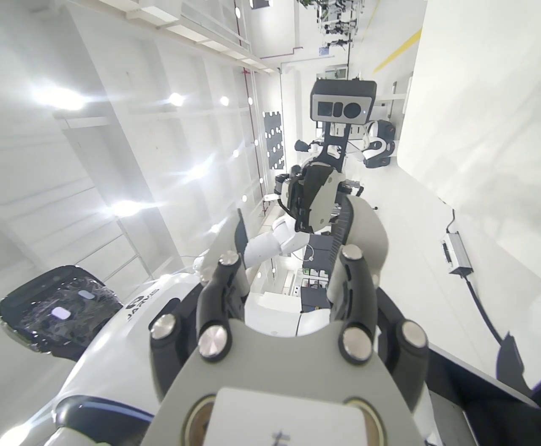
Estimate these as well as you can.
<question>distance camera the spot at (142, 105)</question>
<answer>Around 337.5 centimeters.</answer>
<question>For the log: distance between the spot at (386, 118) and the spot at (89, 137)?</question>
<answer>Around 442.5 centimeters.</answer>
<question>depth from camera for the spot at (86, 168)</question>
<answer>Around 278.2 centimeters.</answer>
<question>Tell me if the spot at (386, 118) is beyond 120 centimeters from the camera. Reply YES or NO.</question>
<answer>YES.</answer>
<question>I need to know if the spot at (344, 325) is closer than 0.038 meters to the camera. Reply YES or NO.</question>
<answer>NO.</answer>
